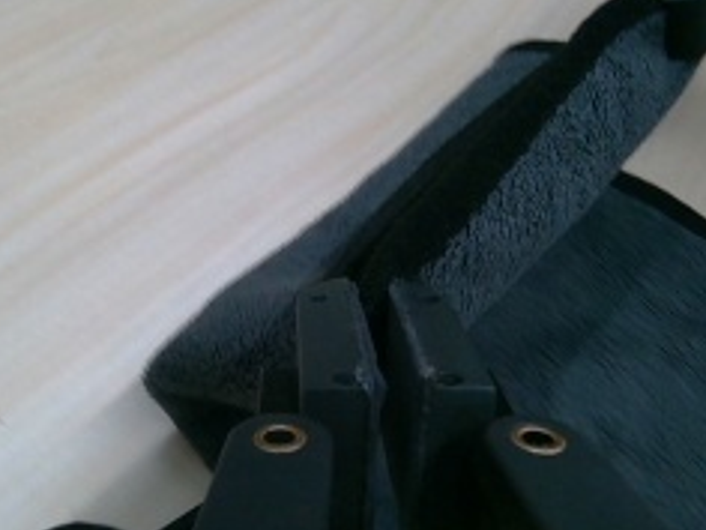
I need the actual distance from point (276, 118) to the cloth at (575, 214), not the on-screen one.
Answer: Around 13.6 cm.
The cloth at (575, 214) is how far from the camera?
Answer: Around 17.2 cm.
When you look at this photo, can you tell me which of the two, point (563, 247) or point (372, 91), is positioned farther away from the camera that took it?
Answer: Point (372, 91).
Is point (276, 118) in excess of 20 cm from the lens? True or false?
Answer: True.
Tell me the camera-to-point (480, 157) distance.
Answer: Around 15.9 cm.
